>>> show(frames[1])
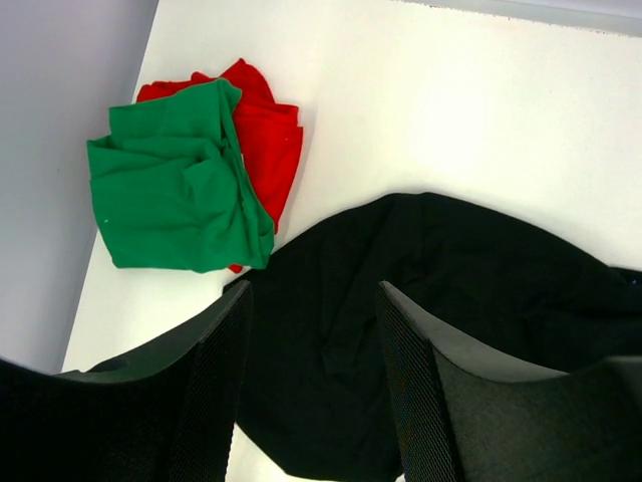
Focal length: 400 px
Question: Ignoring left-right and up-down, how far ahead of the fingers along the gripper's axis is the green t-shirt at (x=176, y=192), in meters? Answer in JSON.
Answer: {"value_m": 0.261}

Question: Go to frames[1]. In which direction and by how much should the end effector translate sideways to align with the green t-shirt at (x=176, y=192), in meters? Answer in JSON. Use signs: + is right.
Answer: {"right_m": -0.166}

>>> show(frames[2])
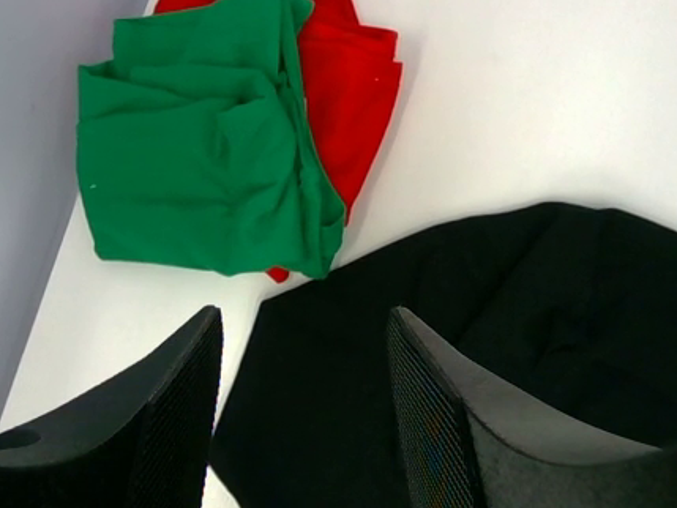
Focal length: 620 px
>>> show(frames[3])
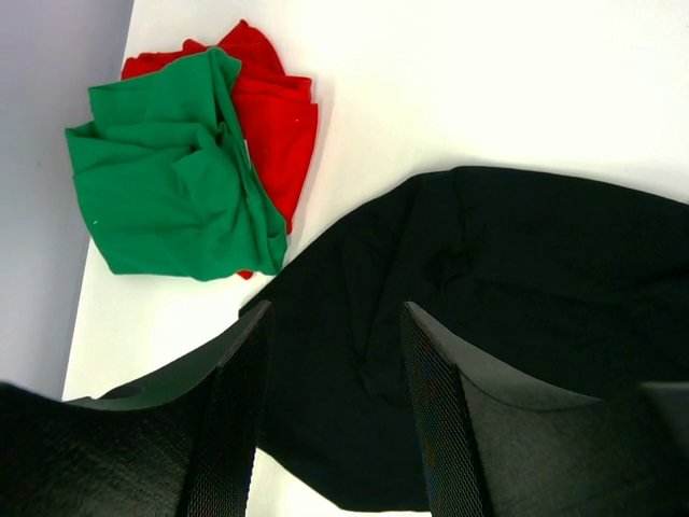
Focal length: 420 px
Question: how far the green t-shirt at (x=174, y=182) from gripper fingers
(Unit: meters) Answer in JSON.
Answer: {"value_m": 0.327}

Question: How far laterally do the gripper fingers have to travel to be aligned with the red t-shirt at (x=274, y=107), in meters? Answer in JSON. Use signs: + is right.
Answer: {"right_m": -0.061}

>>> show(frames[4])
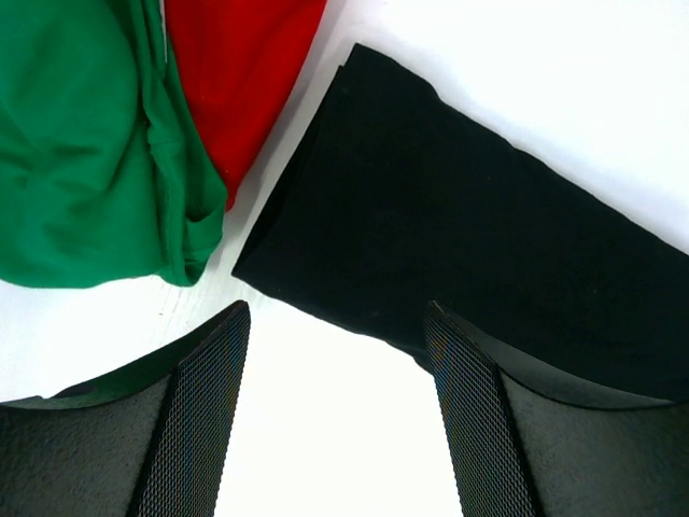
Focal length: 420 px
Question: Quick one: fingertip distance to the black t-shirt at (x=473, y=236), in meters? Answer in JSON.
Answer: {"value_m": 0.119}

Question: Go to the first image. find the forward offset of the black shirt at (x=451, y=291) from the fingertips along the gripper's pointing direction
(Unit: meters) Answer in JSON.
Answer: {"value_m": 0.168}

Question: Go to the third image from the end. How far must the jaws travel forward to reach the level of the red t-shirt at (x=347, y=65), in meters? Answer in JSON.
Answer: {"value_m": 0.322}

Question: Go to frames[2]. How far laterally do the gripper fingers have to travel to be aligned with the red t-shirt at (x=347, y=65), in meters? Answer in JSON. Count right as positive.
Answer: {"right_m": 0.029}

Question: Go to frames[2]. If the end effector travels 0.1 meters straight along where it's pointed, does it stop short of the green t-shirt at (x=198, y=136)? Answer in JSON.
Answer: {"value": true}

